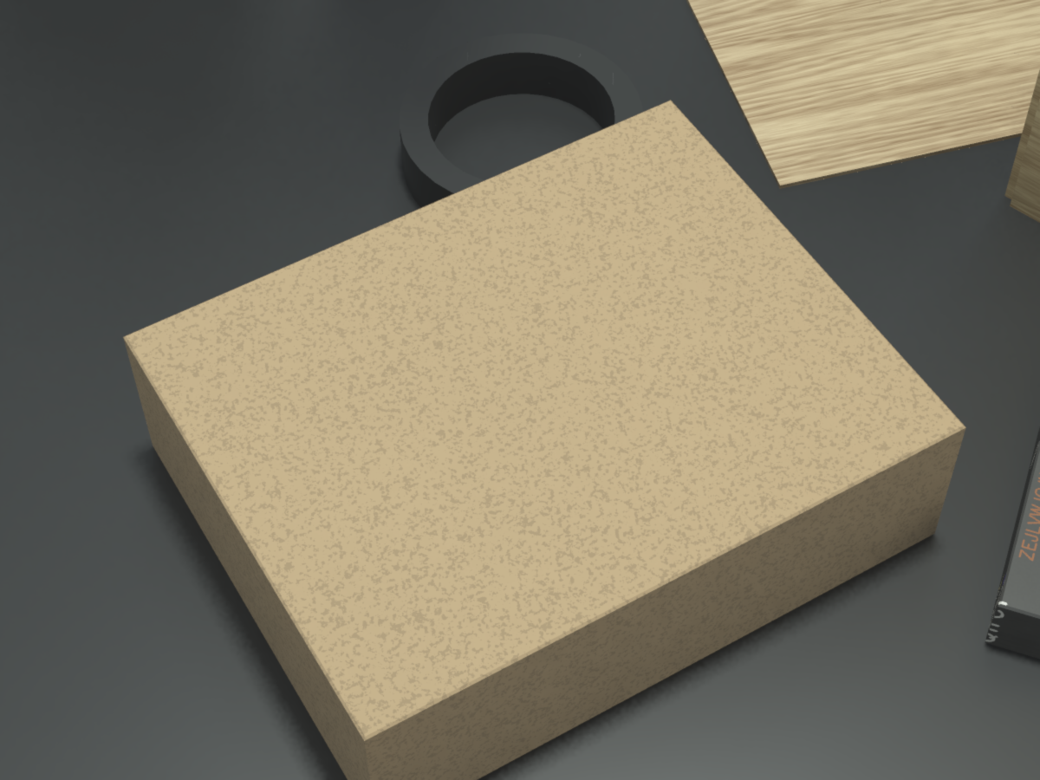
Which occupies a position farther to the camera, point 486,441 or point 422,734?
point 486,441

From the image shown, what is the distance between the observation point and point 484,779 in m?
0.643

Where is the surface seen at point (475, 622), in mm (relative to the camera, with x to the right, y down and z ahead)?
(-14, 72, 603)

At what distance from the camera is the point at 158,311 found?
0.765 meters

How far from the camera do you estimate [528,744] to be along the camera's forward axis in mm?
643

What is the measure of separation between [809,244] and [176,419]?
0.899 feet

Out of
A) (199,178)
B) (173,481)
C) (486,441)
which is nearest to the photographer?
(486,441)

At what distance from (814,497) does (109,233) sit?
321 mm

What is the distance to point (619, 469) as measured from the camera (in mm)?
638

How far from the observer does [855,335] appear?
0.670 meters

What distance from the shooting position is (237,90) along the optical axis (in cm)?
83.9

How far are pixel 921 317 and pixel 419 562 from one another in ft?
0.821

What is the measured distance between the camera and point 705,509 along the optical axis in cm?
62.8

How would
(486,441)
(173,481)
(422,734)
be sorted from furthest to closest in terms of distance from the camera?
(173,481)
(486,441)
(422,734)

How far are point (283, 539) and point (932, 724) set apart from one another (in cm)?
22.5

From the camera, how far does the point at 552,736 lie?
0.649 meters

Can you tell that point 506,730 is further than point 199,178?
No

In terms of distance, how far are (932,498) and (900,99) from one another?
0.224 m

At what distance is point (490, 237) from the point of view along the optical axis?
27.52 inches

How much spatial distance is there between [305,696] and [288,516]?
64 millimetres

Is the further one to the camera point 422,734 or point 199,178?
point 199,178

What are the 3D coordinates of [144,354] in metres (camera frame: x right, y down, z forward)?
(-0.128, -0.012, 0.668)

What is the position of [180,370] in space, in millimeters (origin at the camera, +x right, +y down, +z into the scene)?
(-115, -7, 664)
